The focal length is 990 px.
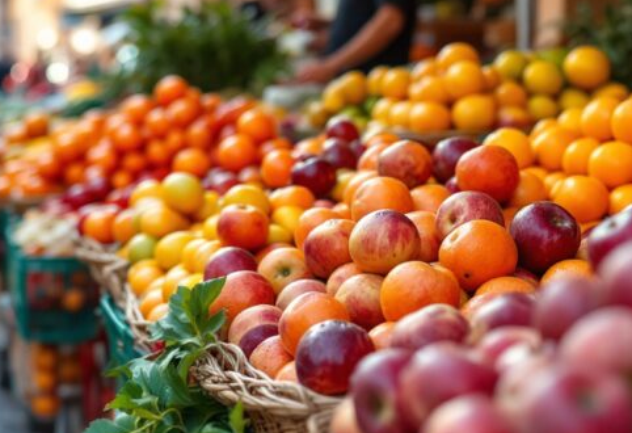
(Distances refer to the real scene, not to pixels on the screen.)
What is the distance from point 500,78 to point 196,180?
1.41 m

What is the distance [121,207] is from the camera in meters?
4.33

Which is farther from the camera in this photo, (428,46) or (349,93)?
(428,46)

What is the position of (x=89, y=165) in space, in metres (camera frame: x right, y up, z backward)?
(-1.20, 0.27, -5.28)

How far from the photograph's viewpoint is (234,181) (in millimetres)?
3974

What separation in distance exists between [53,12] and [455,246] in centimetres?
6104

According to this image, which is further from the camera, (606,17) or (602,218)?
(606,17)

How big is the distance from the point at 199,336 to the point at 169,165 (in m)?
2.80

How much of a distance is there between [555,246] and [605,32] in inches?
109

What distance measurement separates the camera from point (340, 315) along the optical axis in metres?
2.22

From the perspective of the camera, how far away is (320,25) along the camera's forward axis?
784 cm

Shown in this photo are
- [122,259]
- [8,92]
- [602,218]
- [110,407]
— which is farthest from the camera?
[8,92]

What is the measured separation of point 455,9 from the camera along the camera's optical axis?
28.5 ft

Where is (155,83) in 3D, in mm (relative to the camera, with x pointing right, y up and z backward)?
(-1095, 909, -6746)

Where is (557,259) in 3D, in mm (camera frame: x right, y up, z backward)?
(571, -101, -2318)

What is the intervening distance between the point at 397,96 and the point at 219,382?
8.02 ft

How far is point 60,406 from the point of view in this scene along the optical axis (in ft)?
15.4

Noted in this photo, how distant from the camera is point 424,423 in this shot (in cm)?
145

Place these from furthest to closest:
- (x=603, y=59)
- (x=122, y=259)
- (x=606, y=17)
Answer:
(x=606, y=17) > (x=603, y=59) > (x=122, y=259)

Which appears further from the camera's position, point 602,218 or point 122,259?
point 122,259

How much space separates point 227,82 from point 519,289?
15.9 feet

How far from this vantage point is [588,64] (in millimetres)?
4063

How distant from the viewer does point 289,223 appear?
10.1 ft
